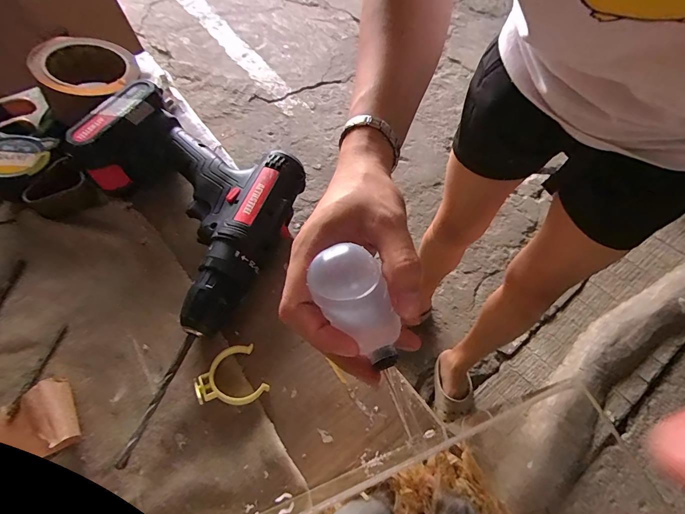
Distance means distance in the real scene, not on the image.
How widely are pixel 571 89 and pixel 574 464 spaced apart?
3.265 ft

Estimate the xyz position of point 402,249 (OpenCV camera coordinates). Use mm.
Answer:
(35, -4, 207)

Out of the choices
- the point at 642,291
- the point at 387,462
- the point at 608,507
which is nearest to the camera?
the point at 387,462

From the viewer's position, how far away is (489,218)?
66.7cm

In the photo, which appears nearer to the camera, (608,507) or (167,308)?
(167,308)

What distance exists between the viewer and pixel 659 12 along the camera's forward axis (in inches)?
8.95

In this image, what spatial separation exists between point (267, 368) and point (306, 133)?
138.8 cm

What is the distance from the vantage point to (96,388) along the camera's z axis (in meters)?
0.275

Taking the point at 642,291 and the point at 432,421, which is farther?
the point at 642,291

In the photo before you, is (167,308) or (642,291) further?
(642,291)

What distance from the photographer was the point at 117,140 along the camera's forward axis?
0.334 m

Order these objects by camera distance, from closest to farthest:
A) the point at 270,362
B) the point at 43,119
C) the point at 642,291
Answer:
the point at 270,362, the point at 43,119, the point at 642,291

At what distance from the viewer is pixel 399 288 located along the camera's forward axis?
20.5cm

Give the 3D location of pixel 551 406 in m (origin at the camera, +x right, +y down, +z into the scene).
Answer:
(0.564, 0.403, 0.965)

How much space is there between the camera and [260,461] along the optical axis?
24.8 centimetres

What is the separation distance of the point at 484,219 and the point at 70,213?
0.616 metres

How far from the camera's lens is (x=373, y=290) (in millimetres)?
196

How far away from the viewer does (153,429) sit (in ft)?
0.853

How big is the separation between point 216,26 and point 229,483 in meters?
2.286

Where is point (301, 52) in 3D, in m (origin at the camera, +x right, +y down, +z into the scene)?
(-0.211, -1.060, 1.855)

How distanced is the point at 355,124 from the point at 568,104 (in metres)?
0.295

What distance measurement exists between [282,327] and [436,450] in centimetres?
15.0

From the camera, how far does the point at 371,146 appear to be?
256 millimetres
